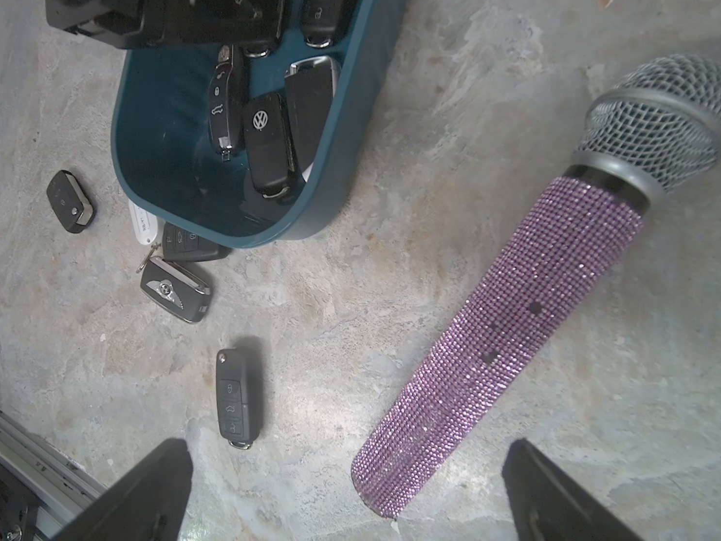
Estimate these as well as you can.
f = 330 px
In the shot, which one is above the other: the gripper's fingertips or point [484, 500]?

The gripper's fingertips.

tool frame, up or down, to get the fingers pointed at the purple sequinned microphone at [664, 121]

Up.

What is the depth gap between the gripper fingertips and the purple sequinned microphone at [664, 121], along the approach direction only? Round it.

~3 in.

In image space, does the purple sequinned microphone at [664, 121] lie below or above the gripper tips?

Above.

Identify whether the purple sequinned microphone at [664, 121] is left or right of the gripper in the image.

Right.

